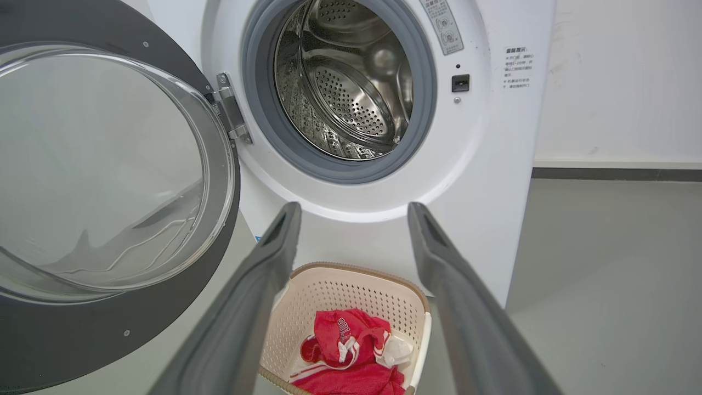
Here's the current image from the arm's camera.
The distance from the camera to pixel (613,237) is 26.8 in.
Pixel (306,101) is at a depth of 32.8 in.
Measured from the camera, pixel (560,87) sits behind pixel (161,347) by 4.8 in.
The front-to-back separation from pixel (350,376) back to pixel (540,222) is 12.7 in.
A straight line from pixel (161,347) to pixel (540,222) would be 43.1 in long.
The range from the camera to pixel (317,137) is 26.8 in.
